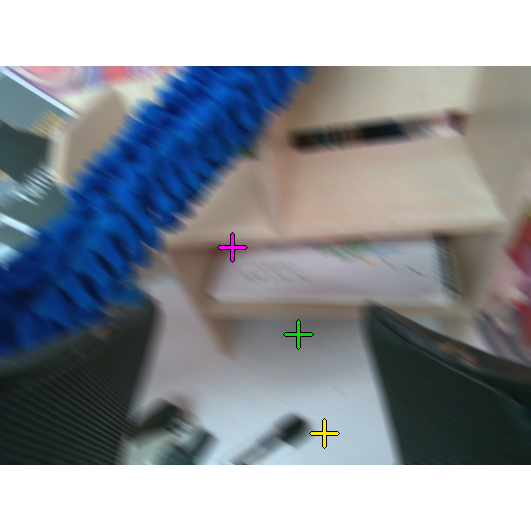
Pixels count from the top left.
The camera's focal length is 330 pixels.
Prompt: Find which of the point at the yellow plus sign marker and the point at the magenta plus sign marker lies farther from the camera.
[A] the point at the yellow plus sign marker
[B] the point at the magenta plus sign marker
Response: B

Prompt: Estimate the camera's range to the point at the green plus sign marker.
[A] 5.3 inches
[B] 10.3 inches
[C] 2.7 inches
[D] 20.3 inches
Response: D

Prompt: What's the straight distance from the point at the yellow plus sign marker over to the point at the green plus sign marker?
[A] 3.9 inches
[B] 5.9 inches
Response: B

